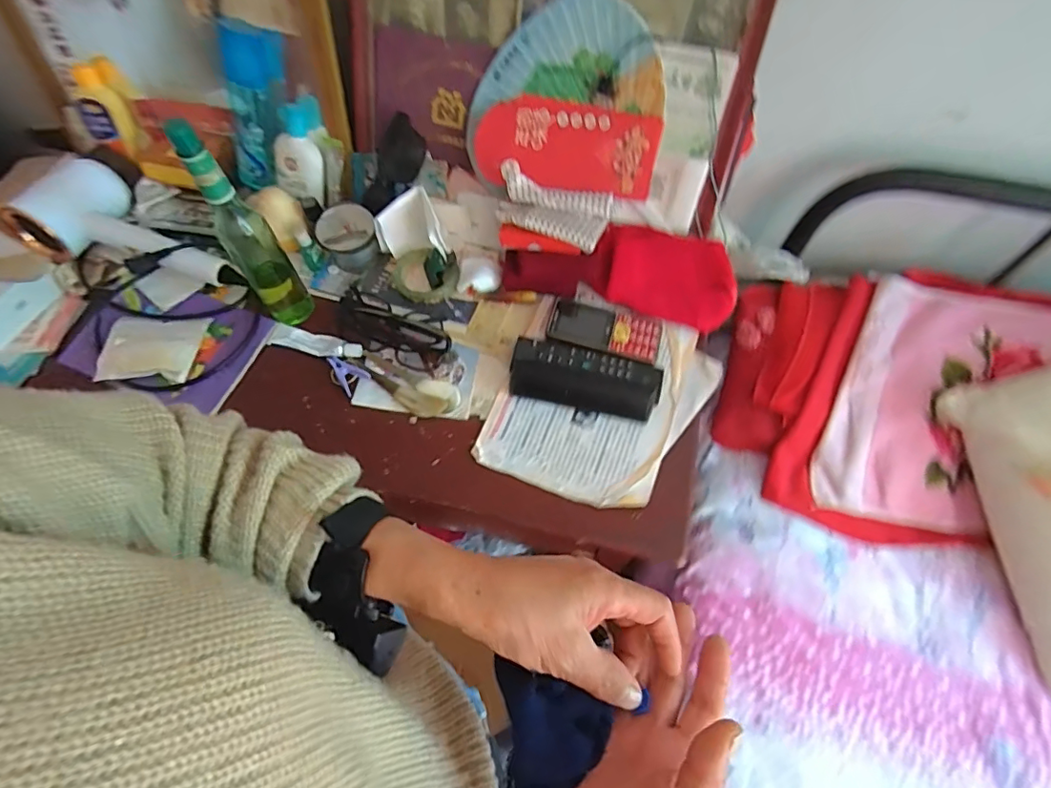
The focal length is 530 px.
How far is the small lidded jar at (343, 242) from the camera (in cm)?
60.7
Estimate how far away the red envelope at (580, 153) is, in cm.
56.9
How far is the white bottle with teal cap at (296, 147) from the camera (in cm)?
61.4
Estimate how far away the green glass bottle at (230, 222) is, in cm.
51.4
